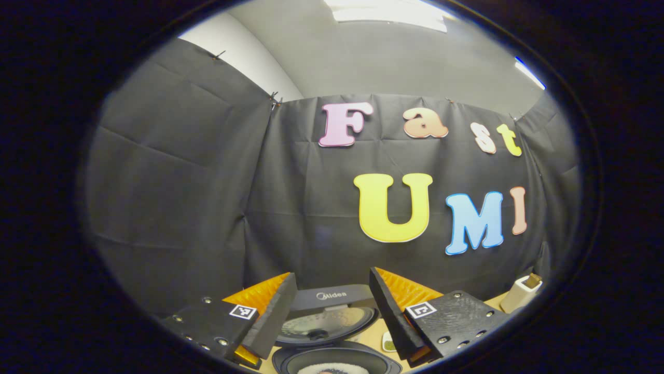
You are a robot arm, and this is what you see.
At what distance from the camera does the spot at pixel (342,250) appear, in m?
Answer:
0.649 m
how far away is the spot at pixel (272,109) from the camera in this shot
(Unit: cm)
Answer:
102.4 cm
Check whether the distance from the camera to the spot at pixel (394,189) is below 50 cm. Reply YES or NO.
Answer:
NO
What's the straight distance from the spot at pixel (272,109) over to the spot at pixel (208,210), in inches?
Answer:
35.6 in
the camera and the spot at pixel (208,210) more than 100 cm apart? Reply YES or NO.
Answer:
NO
